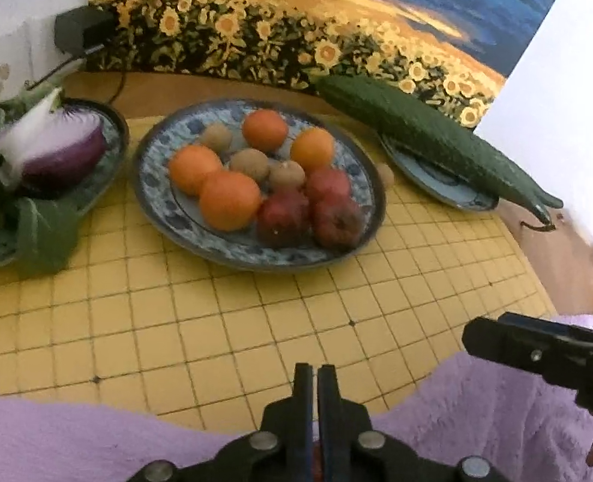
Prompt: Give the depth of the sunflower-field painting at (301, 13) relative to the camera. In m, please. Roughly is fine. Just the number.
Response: 0.29

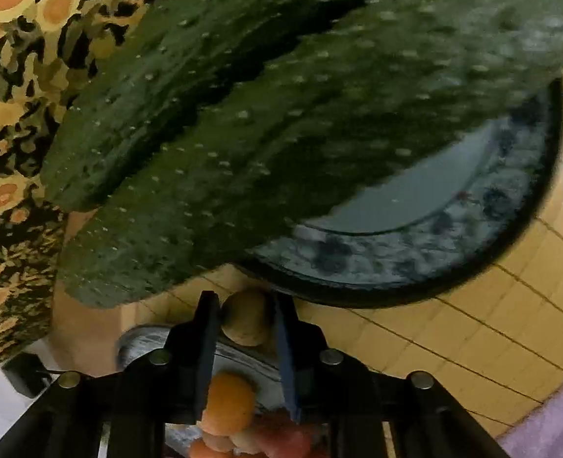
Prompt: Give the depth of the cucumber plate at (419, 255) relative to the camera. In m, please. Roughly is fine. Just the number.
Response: 0.09

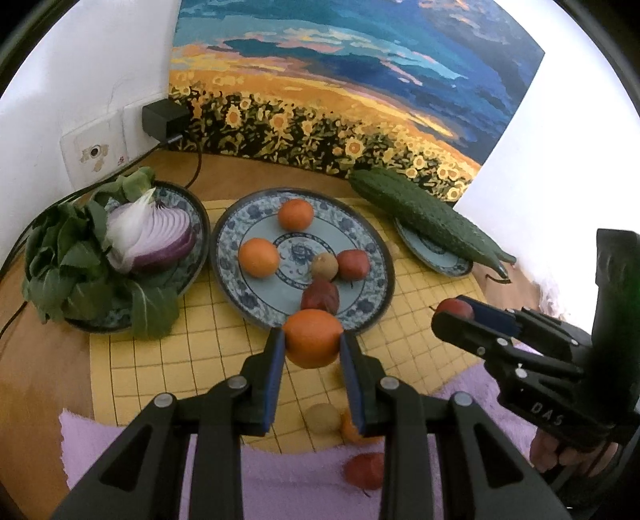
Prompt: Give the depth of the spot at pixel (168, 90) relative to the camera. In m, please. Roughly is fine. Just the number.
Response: 0.22

